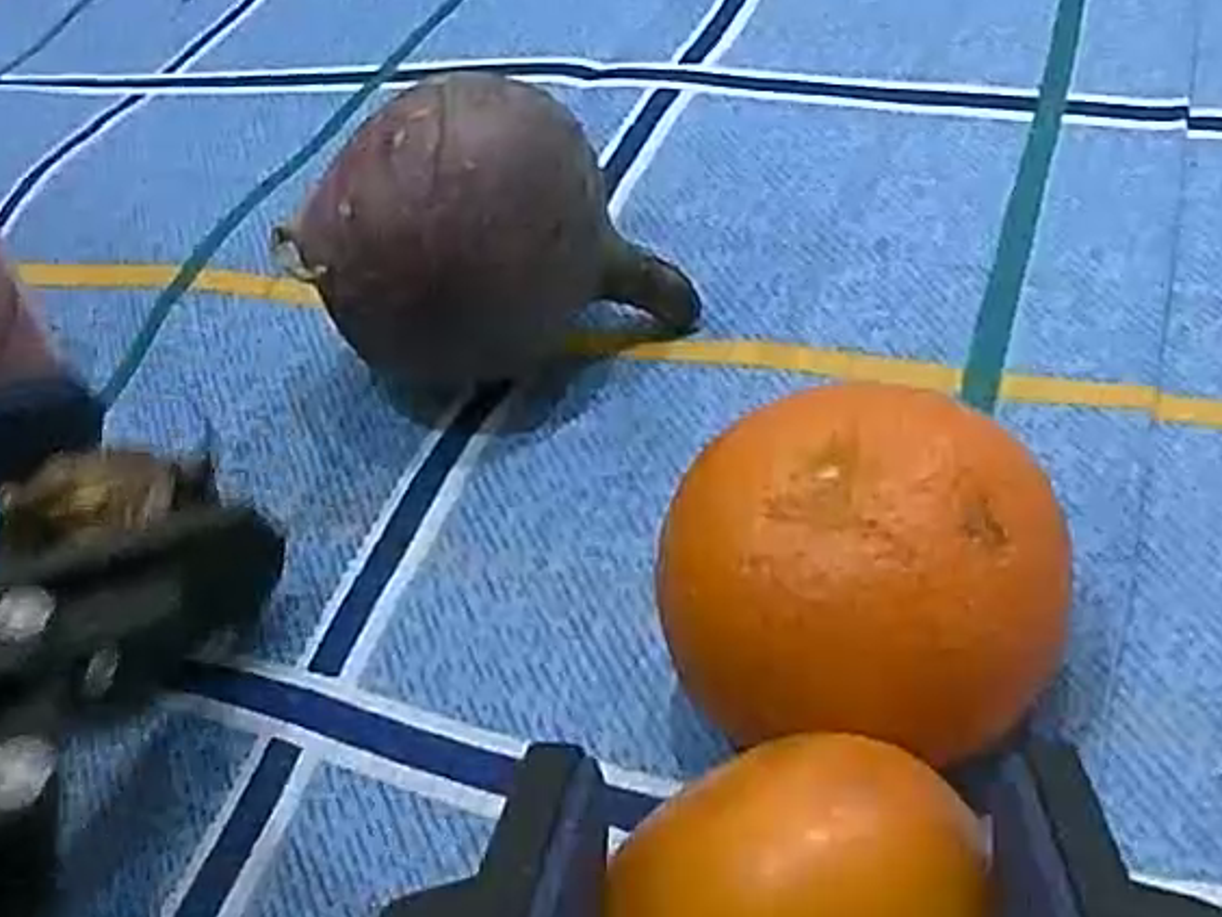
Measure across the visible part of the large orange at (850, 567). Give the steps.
Real size: about 4.5 cm
Edges: (658, 548), (1068, 590)
Apparent size = sqrt((1068 - 658)^2 + (590 - 548)^2) = 412 px
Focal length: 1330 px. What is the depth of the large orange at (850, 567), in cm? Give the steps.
Distance from the camera = focal length * real size / apparent size = 1330 * 4.5 / 412 = 14.5 cm
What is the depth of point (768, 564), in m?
0.14
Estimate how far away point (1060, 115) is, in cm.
24.4
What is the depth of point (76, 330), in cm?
23.9
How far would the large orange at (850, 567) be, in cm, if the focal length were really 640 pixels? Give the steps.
Distance from the camera = focal length * real size / apparent size = 640 * 4.5 / 412 = 7.0 cm
